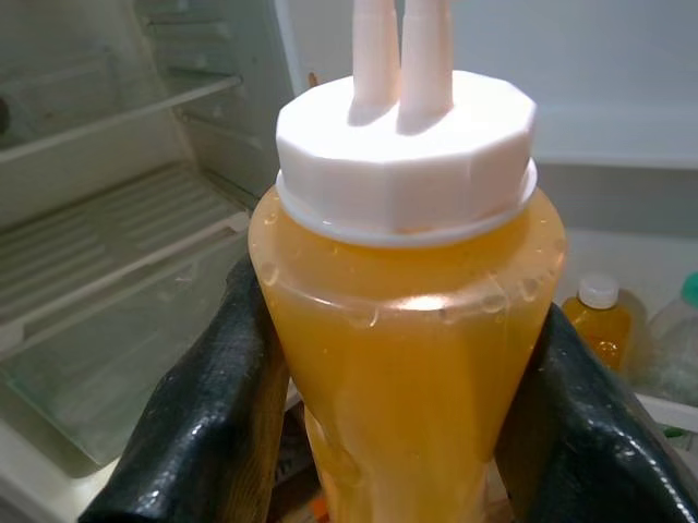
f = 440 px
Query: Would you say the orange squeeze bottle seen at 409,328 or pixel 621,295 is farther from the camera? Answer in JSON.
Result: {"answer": "pixel 621,295"}
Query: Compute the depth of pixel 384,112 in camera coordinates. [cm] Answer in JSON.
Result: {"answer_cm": 6.3}
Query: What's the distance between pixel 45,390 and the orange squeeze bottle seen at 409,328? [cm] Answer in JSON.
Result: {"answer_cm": 57.1}
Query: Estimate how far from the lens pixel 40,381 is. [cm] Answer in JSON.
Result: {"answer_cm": 47.9}
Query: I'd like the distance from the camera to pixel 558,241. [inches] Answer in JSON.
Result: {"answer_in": 2.5}
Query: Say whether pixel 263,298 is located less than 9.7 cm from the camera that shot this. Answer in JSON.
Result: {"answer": true}
